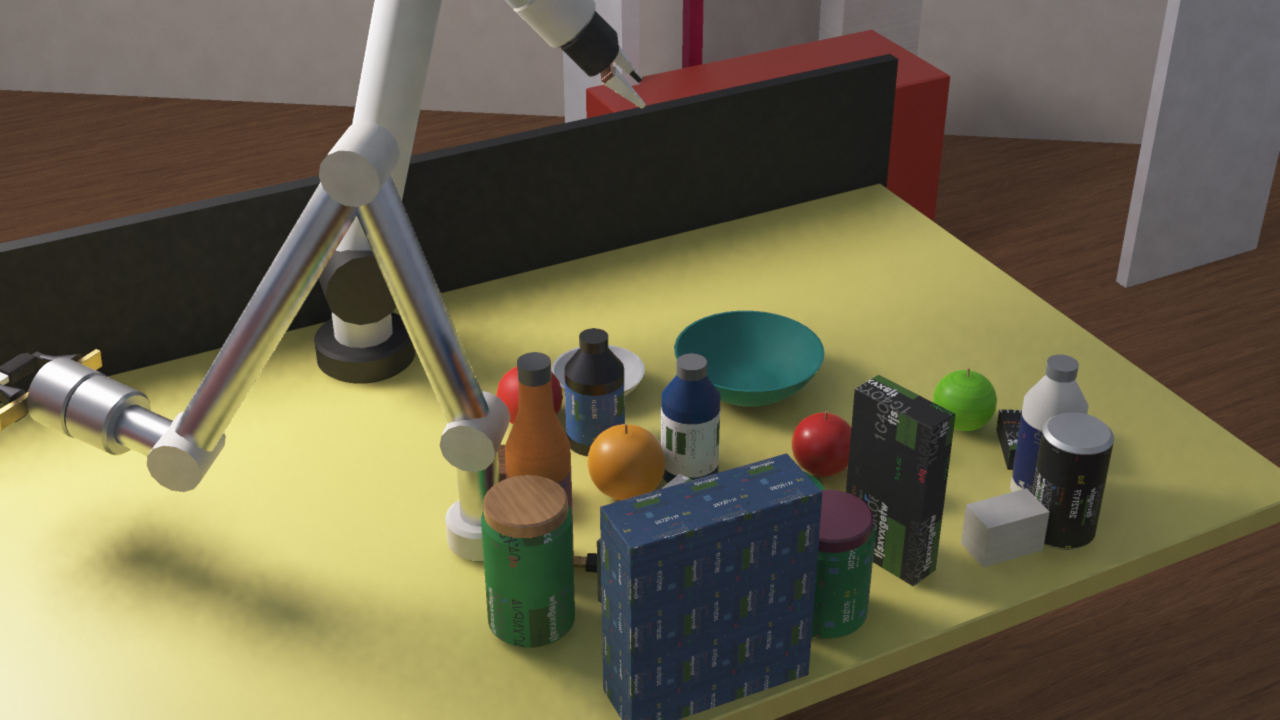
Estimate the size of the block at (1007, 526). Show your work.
Actual size ≈ 8.5 cm
Edge pixels: (961, 539), (1048, 515)
Size in the image = √((1048 − 961)² + (539 − 515)²) = 90 px
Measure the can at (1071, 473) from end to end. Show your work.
Actual size ≈ 13.4 cm
Edge pixels: (1059, 548), (1081, 413)
Size in the image = √((1081 − 1059)² + (548 − 413)²) = 137 px
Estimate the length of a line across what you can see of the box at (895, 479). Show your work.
Actual size ≈ 9.6 cm
Edge pixels: (847, 474), (945, 486)
Size in the image = √((945 − 847)² + (486 − 474)²) = 99 px
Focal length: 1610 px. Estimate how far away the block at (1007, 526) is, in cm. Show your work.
Distance from the camera = focal length × actual size ÷ size in the image = 1610 × 8.5 ÷ 90 = 152.1 cm
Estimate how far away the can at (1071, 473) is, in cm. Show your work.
Distance from the camera = focal length × actual size ÷ size in the image = 1610 × 13.4 ÷ 137 = 157.5 cm
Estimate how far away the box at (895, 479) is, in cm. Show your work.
Distance from the camera = focal length × actual size ÷ size in the image = 1610 × 9.6 ÷ 99 = 156.1 cm
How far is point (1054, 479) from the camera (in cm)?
152.0
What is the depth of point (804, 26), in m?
4.31
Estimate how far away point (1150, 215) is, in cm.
364.5
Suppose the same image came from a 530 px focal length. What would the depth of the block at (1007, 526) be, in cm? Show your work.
Distance from the camera = focal length × actual size ÷ size in the image = 530 × 8.5 ÷ 90 = 50.1 cm
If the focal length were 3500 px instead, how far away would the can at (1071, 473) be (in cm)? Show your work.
Distance from the camera = focal length × actual size ÷ size in the image = 3500 × 13.4 ÷ 137 = 342.3 cm
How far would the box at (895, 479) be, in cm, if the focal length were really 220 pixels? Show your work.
Distance from the camera = focal length × actual size ÷ size in the image = 220 × 9.6 ÷ 99 = 21.3 cm
